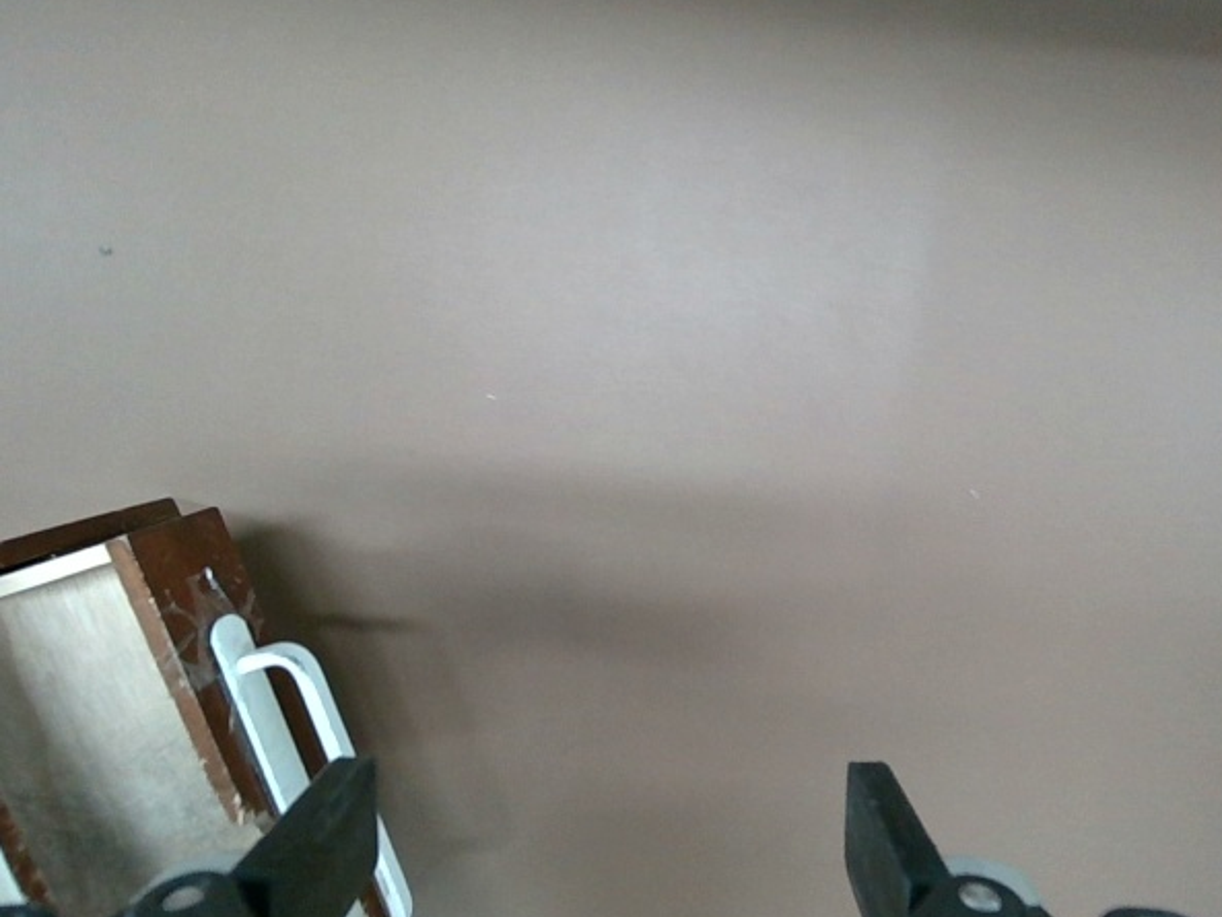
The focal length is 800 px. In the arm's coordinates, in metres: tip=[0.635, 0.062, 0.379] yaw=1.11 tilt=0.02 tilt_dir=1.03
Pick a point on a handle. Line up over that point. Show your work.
Handle: pixel (328, 711)
Going straight down, the gripper lands at: (632, 458)
Error right in the picture ≈ -0.164 m
Error up in the picture ≈ -0.116 m
Picture right, in the arm's axes = (cos(yaw), sin(yaw)) = (cos(1.11), sin(1.11)) = (0.445, 0.896)
Picture up, in the arm's axes = (-sin(yaw), cos(yaw)) = (-0.896, 0.445)
Move = error right × picture right + error up × picture up = -0.164 × (0.445, 0.896) + (-0.116) × (-0.896, 0.445) = (0.031, -0.199) m
New position = tip + move = (0.635, 0.062) + (0.031, -0.199) = (0.666, -0.137) m
Distance to move = √(0.031² + (-0.199)²) = 0.201 m
Lined up before moving (within 0.02 m)? 0.201 ≥ 0.02, so no
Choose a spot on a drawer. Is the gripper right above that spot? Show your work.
Drawer: pixel (93, 736)
Going straight down, the gripper lands at: (632, 458)
Error right in the picture ≈ -0.283 m
Error up in the picture ≈ -0.121 m
Picture right, in the arm's axes = (cos(yaw), sin(yaw)) = (cos(1.11), sin(1.11)) = (0.445, 0.896)
Picture up, in the arm's axes = (-sin(yaw), cos(yaw)) = (-0.896, 0.445)
Move = error right × picture right + error up × picture up = -0.283 × (0.445, 0.896) + (-0.121) × (-0.896, 0.445) = (-0.018, -0.307) m
New position = tip + move = (0.635, 0.062) + (-0.018, -0.307) = (0.617, -0.245) m
Distance to move = √((-0.018)² + (-0.307)²) = 0.308 m
Lined up (within 0.02 m)? 0.308 ≥ 0.02, so no
